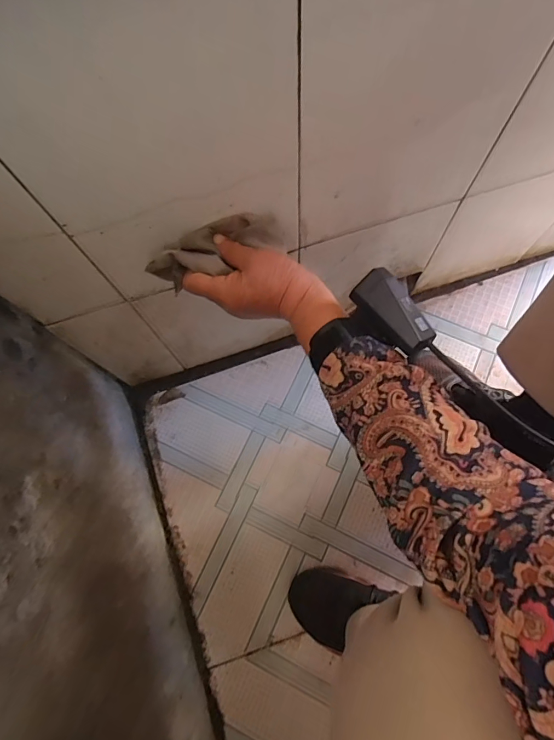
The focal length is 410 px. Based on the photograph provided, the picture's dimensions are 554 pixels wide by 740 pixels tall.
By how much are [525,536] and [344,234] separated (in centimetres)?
36.2

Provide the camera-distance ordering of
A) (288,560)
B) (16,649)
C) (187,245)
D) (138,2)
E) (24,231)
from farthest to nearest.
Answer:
1. (288,560)
2. (187,245)
3. (24,231)
4. (16,649)
5. (138,2)

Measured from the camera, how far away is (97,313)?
1.483ft

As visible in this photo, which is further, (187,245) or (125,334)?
(125,334)

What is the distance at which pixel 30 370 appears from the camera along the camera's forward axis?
395 millimetres

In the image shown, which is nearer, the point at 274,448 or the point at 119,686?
the point at 119,686

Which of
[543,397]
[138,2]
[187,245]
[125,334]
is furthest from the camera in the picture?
[125,334]

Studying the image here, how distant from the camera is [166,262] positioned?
0.37m

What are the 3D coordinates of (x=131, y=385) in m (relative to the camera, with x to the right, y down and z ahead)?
(-0.237, 0.025, 0.664)

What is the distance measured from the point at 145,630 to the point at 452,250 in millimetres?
632

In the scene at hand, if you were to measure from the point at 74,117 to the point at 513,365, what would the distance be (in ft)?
1.60

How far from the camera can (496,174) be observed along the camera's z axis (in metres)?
0.44

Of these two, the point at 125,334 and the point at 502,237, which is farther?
the point at 502,237

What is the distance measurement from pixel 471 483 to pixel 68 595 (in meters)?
0.33

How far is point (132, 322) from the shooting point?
1.623 feet

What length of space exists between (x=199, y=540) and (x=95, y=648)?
0.836ft

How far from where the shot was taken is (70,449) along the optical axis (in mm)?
423

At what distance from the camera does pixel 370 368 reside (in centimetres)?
29.6

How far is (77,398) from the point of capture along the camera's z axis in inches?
18.73

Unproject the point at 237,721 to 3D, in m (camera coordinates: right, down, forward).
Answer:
(-0.052, 0.468, 0.542)

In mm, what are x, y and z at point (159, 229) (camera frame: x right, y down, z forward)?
(-105, -125, 362)

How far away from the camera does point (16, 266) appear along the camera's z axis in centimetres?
34.8

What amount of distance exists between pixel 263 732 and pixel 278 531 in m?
0.25
